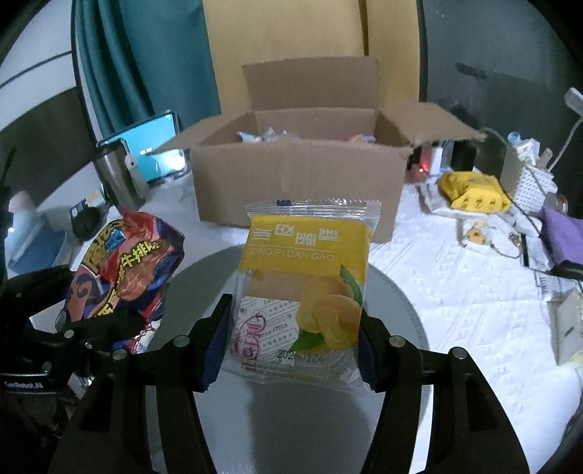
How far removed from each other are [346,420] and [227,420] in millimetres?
100

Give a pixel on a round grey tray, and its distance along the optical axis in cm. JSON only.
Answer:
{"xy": [397, 314], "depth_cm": 19.9}

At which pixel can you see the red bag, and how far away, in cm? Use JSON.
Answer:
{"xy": [120, 269], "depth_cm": 10.5}

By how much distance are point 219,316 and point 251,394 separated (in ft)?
0.40

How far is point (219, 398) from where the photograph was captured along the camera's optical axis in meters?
0.16

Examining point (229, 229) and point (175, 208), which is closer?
point (229, 229)

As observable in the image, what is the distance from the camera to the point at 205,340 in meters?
0.07

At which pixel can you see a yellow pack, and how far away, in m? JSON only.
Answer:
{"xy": [474, 191], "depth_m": 0.249}

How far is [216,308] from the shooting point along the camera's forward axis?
96 millimetres

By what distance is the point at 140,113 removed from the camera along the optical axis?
17.66 inches

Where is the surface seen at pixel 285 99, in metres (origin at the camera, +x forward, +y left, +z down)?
(0.394, 0.007, -0.281)

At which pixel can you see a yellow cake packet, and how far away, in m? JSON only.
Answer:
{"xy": [304, 288], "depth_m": 0.099}

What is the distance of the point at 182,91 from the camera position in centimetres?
43.1

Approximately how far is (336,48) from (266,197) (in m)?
0.32

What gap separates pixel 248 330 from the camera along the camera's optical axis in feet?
0.30

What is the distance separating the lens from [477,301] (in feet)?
0.61

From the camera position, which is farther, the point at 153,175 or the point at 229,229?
the point at 153,175

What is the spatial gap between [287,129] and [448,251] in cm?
38.2

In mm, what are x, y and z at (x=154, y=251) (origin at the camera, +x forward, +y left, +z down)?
(110, 76, 7)

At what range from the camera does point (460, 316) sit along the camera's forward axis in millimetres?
180

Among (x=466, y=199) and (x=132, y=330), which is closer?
(x=132, y=330)
